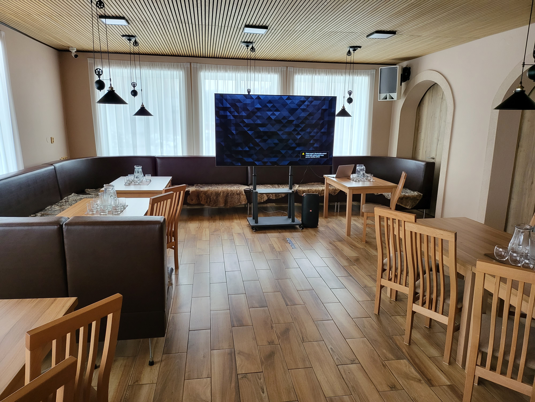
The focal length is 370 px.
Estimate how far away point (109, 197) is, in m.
3.908
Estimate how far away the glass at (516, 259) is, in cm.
250.4
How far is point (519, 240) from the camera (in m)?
2.587
